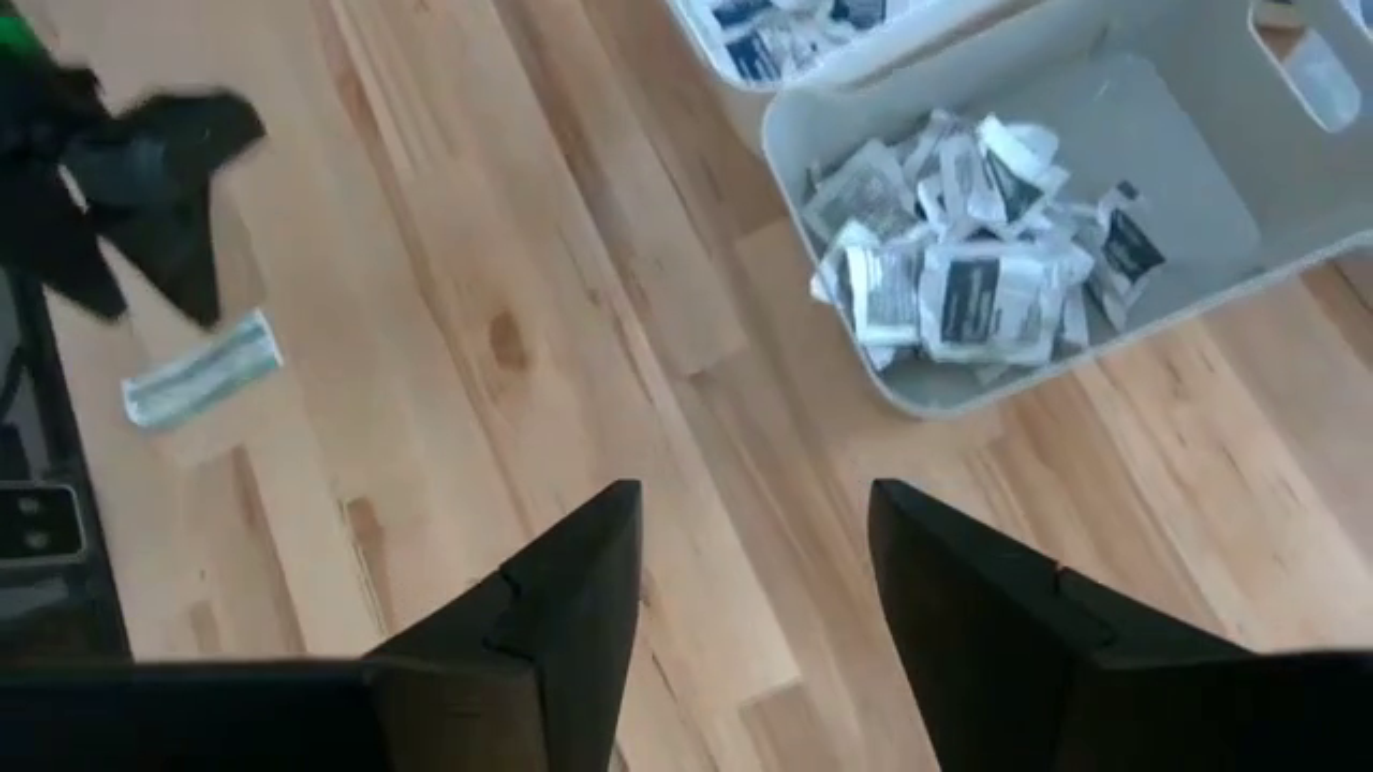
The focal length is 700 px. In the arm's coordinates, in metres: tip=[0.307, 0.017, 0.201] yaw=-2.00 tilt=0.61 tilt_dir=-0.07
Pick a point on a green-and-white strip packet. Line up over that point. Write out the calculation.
Green-and-white strip packet: pixel (200, 372)
Where the gripper would land: (835, 521)
Gap right in the image ≈ -0.338 m
Gap up in the image ≈ 0.081 m
Image right, in the arm's axes = (cos(yaw), sin(yaw)) = (cos(-2.00), sin(-2.00)) = (-0.416, -0.909)
Image up, in the arm's axes = (-sin(yaw), cos(yaw)) = (0.909, -0.416)
Move = gap right · image right + gap up · image up = -0.338 · (-0.416, -0.909) + 0.081 · (0.909, -0.416) = (0.214, 0.274) m
Goal = tip + move = (0.307, 0.017) + (0.214, 0.274) = (0.521, 0.291) m
Length of the move = √(0.214² + 0.274²) = 0.348 m
Already lined up (within 0.02 m)? 0.348 ≥ 0.02, so no
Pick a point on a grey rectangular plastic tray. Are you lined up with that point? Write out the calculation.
Grey rectangular plastic tray: pixel (1202, 247)
Where the gripper would land: (835, 521)
Gap right in the image ≈ 0.161 m
Gap up in the image ≈ 0.115 m
Image right, in the arm's axes = (cos(yaw), sin(yaw)) = (cos(-2.00), sin(-2.00)) = (-0.416, -0.909)
Image up, in the arm's axes = (-sin(yaw), cos(yaw)) = (0.909, -0.416)
Move = gap right · image right + gap up · image up = 0.161 · (-0.416, -0.909) + 0.115 · (0.909, -0.416) = (0.038, -0.194) m
Goal = tip + move = (0.307, 0.017) + (0.038, -0.194) = (0.345, -0.177) m
Length of the move = √(0.038² + (-0.194)²) = 0.198 m
Lined up (within 0.02 m)? 0.198 ≥ 0.02, so no
